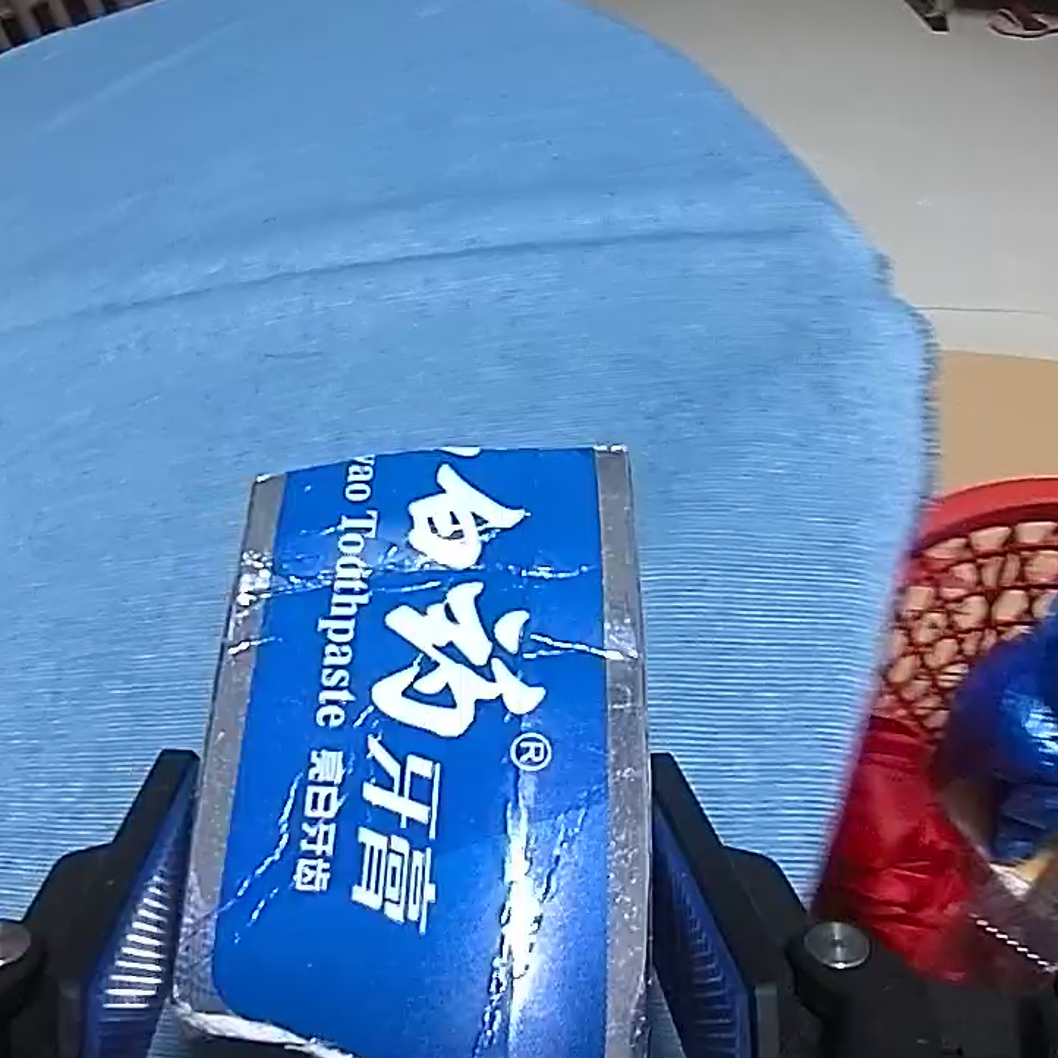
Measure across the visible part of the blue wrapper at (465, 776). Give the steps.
True size ≈ 5.1 cm
Edges: (202, 781), (648, 773)
Apparent size = √((648 - 202)² + (781 - 773)²) = 446 px
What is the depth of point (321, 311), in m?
0.26
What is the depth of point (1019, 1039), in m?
0.06
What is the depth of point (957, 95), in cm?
134.2
